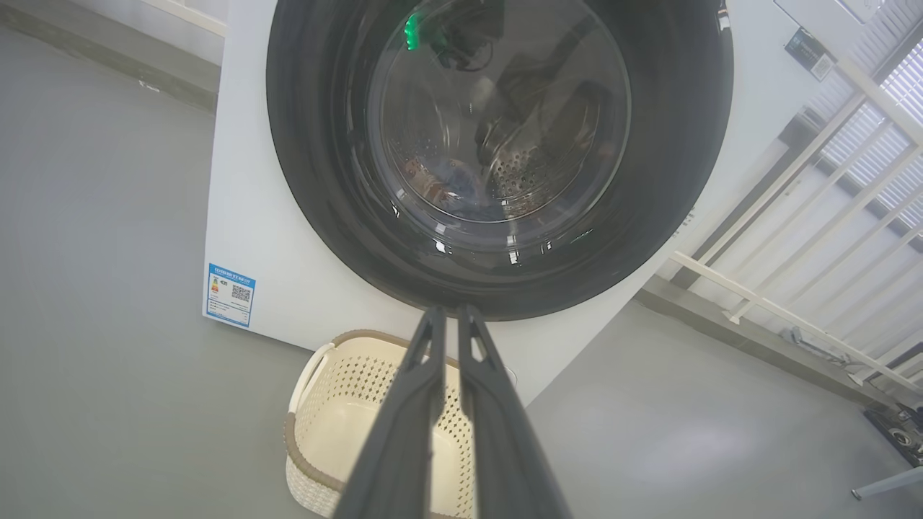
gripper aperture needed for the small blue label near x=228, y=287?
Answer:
My estimate is 0.072 m.
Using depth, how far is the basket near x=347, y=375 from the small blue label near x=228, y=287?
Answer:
I get 0.226 m.
